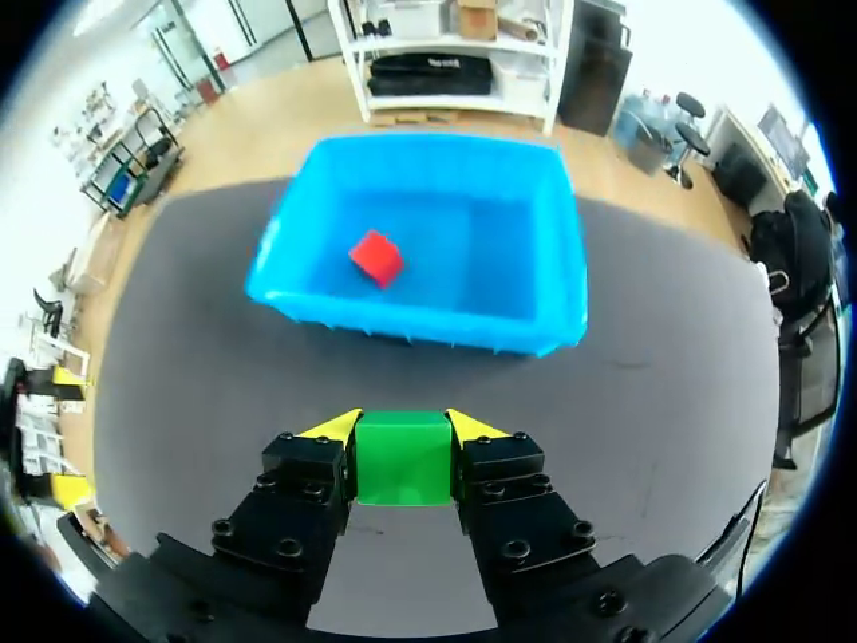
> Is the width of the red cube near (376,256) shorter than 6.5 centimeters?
Yep.
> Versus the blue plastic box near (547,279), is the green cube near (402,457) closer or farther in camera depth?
Closer.
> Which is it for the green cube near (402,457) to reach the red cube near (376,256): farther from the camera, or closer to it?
Farther.
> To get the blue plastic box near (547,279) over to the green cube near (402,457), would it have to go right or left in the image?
Left.
